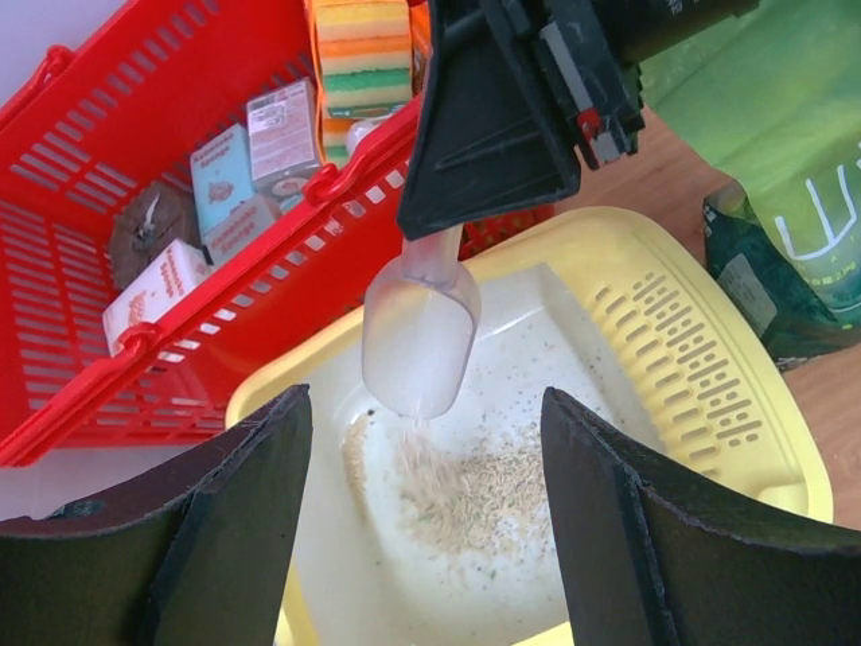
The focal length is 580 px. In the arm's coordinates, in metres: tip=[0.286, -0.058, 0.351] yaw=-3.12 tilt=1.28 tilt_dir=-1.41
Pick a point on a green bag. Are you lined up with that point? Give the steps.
Green bag: pixel (825, 94)
Going straight down, the gripper lands at: (619, 495)
Gap right in the picture ≈ 0.130 m
Gap up in the picture ≈ 0.137 m
Picture right, in the arm's axes = (cos(yaw), sin(yaw)) = (cos(-3.12), sin(-3.12)) = (-1.000, -0.022)
Picture up, in the arm's axes = (-sin(yaw), cos(yaw)) = (0.022, -1.000)
Move = gap right × picture right + gap up × picture up = 0.130 × (-1.000, -0.022) + 0.137 × (0.022, -1.000) = (-0.127, -0.140) m
Target = tip + move = (0.286, -0.058) + (-0.127, -0.140) = (0.159, -0.198) m
Length of the move = √((-0.127)² + (-0.140)²) = 0.189 m
Lined up (within 0.02 m)? 0.189 ≥ 0.02, so no
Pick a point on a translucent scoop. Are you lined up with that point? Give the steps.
Translucent scoop: pixel (421, 296)
Going straight down, the gripper lands at: (619, 495)
Gap right in the picture ≈ -0.048 m
Gap up in the picture ≈ 0.074 m
Picture right, in the arm's axes = (cos(yaw), sin(yaw)) = (cos(-3.12), sin(-3.12)) = (-1.000, -0.022)
Picture up, in the arm's axes = (-sin(yaw), cos(yaw)) = (0.022, -1.000)
Move = gap right × picture right + gap up × picture up = -0.048 × (-1.000, -0.022) + 0.074 × (0.022, -1.000) = (0.050, -0.073) m
Target = tip + move = (0.286, -0.058) + (0.050, -0.073) = (0.336, -0.131) m
Length of the move = √(0.050² + (-0.073)²) = 0.088 m
Lined up (within 0.02 m)? 0.088 ≥ 0.02, so no
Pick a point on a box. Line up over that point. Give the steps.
Box: pixel (175, 272)
Going straight down, the gripper lands at: (619, 495)
Gap right in the picture ≈ -0.323 m
Gap up in the picture ≈ 0.180 m
Picture right, in the arm's axes = (cos(yaw), sin(yaw)) = (cos(-3.12), sin(-3.12)) = (-1.000, -0.022)
Picture up, in the arm's axes = (-sin(yaw), cos(yaw)) = (0.022, -1.000)
Move = gap right × picture right + gap up × picture up = -0.323 × (-1.000, -0.022) + 0.180 × (0.022, -1.000) = (0.327, -0.173) m
Target = tip + move = (0.286, -0.058) + (0.327, -0.173) = (0.613, -0.231) m
Length of the move = √(0.327² + (-0.173)²) = 0.370 m
Lined up already (within 0.02 m)? 0.370 ≥ 0.02, so no
